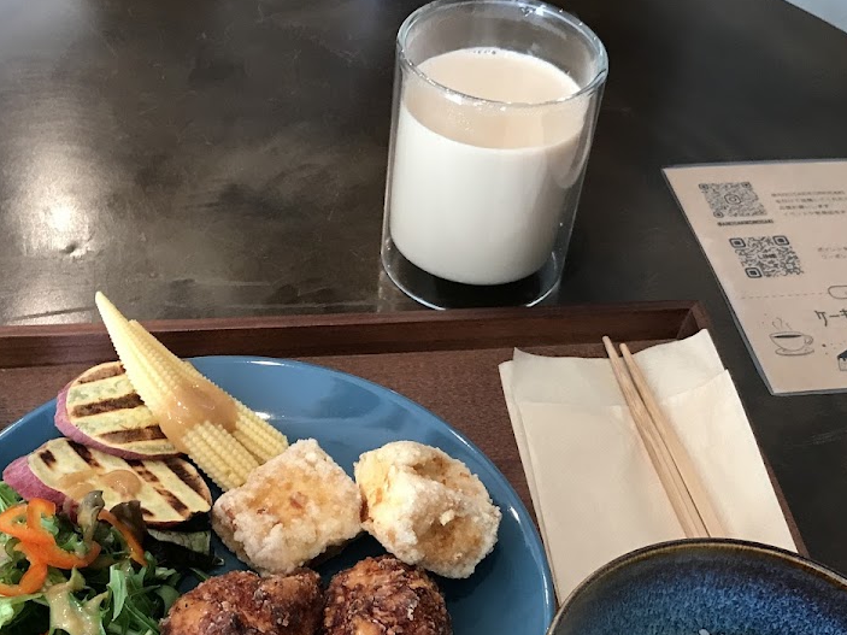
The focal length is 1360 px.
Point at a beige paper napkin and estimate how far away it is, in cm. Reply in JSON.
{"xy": [615, 458], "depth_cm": 52.9}
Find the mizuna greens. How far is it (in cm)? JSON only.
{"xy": [39, 625], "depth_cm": 44.5}
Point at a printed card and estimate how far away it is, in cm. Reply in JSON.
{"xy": [831, 278], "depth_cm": 61.6}
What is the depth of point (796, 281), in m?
0.61
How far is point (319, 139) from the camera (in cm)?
66.2
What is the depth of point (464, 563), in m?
0.47
